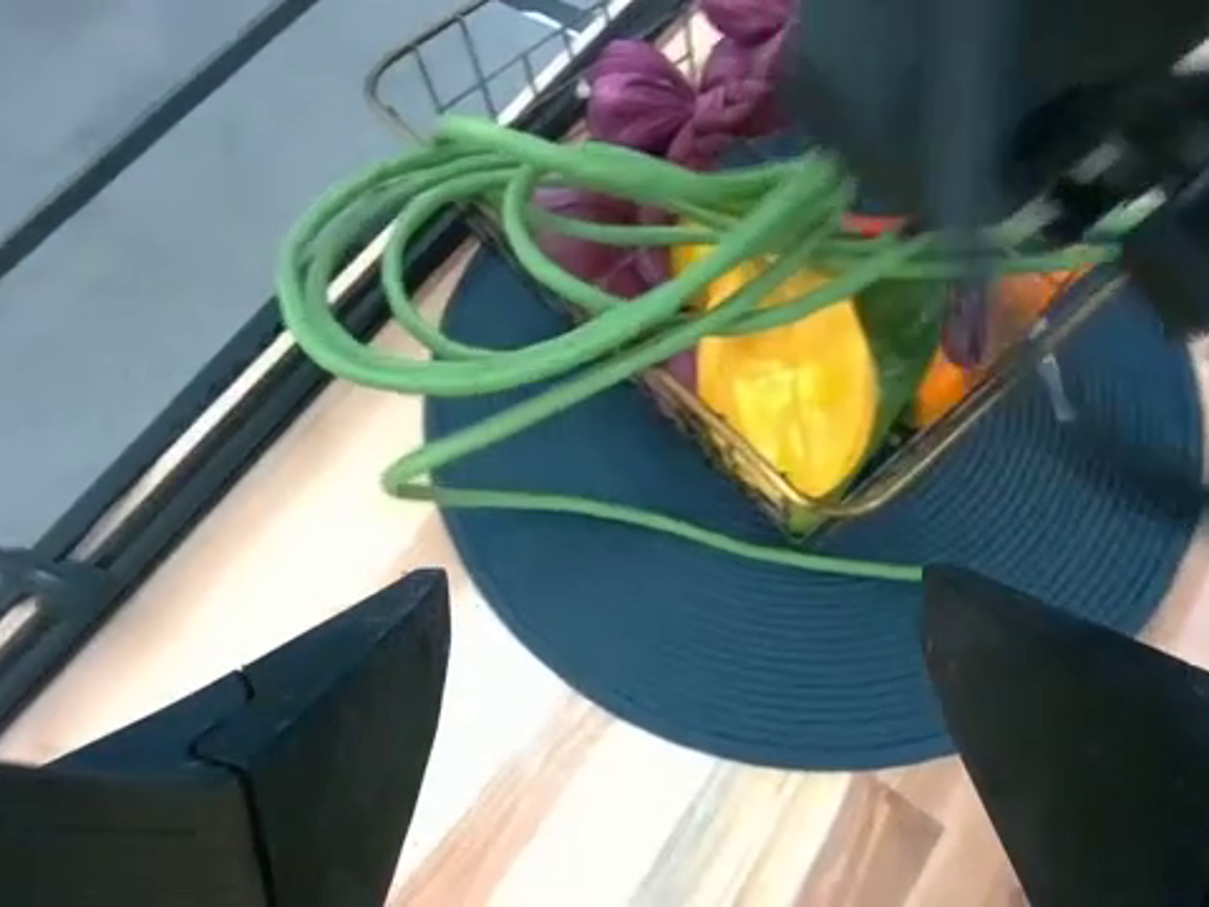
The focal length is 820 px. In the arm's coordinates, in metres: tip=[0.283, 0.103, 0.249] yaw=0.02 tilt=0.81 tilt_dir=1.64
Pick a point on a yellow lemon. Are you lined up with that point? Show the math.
Yellow lemon: at (787, 379)
Spot straight below the gripper: (670, 783)
Gap right in the picture ~ 0.049 m
Gap up in the picture ~ 0.135 m
Picture right, in the arm's axes = (cos(yaw), sin(yaw)) = (cos(0.02), sin(0.02)) = (1.000, 0.020)
Picture up, in the arm's axes = (-sin(yaw), cos(yaw)) = (-0.020, 1.000)
Move = gap right * picture right + gap up * picture up = 0.049 * (1.000, 0.020) + 0.135 * (-0.020, 1.000) = (0.046, 0.136) m
Target = tip + move = (0.283, 0.103) + (0.046, 0.136) = (0.329, 0.239) m
Length of the move = sqrt(0.046**2 + 0.136**2) = 0.144 m
Lined up (within 0.02 m)? 0.144 >= 0.02, so no
